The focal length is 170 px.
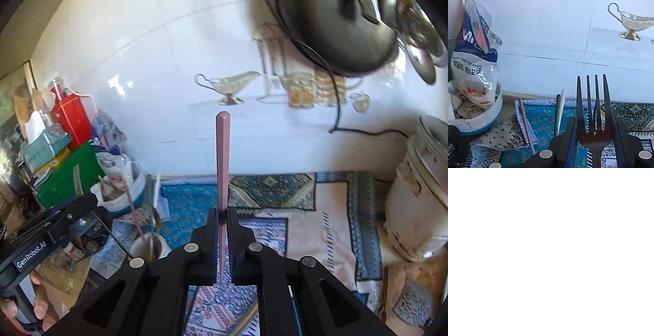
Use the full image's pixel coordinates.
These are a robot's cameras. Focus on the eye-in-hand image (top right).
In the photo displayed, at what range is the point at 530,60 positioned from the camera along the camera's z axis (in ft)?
1.443

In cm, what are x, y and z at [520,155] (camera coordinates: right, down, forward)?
(-8.3, 17.4, 39.3)

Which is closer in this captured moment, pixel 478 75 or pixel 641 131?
pixel 478 75

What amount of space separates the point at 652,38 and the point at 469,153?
500 mm

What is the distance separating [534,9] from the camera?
0.359m

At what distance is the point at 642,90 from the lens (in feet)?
1.401

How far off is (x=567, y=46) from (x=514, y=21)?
145 mm

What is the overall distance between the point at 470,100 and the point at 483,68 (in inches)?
5.07

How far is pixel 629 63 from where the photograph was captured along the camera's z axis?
38.9 cm

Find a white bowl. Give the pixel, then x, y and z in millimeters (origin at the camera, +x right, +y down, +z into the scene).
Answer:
[482, 119], at (-159, 79, 362)

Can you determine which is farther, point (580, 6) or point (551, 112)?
point (551, 112)

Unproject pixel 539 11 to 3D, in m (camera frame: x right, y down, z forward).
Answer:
(-0.032, -0.160, 0.361)

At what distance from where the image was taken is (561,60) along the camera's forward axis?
42.4 cm

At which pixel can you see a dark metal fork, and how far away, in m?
(596,140), 0.106 m

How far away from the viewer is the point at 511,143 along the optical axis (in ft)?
1.357

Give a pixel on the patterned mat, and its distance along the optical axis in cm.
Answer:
[651,119], 45.5 cm

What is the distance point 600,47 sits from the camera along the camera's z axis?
1.254ft

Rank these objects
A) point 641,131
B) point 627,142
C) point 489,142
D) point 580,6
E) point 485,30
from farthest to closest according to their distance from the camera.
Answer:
point 641,131
point 489,142
point 580,6
point 485,30
point 627,142

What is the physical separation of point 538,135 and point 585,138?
1.163 ft

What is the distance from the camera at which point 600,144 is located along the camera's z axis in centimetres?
10.6
